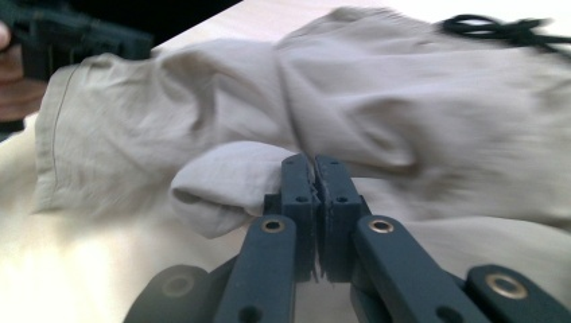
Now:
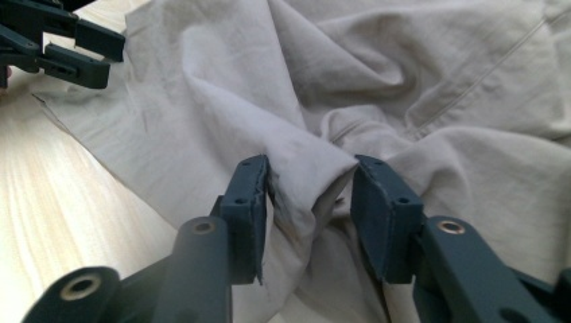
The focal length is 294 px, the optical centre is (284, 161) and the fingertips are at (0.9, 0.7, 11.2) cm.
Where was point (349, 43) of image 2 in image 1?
[360, 122]
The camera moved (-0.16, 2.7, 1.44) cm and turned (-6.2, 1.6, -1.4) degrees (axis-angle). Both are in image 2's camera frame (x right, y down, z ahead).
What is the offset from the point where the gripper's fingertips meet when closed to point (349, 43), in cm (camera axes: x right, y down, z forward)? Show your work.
Match in image 1: (360, 122)
Lens distortion: small
Corrected for the turn = (360, 122) rotated by (6.2, -1.6, 1.4) degrees = (354, 91)
Shift in y = 91 - 43 = 48 px
Pixels from centre = 91 - 161 = -70 px
Depth = (focal length * move down - pixels from centre * move ahead) / shift = (294 * 2.7 - (-70) * 1.44) / 48 = (793.8 - (-100.8)) / 48 = 894.6 / 48 = 18.6 cm
Right of the camera = (x - centre x) * depth / focal length = (349 - 284) * 18.6 / 294 = 4.1 cm
Down from the camera = (y - centre y) * depth / focal length = (43 - 161) * 18.6 / 294 = -7.5 cm
From the fingertips = (right, down, depth) - fingertips = (4.1, -7.5, 18.6) - (0.9, 0.7, 11.2) = (3.2, -8.2, 7.4) cm
If I closed now, would that point be between the fingertips? no
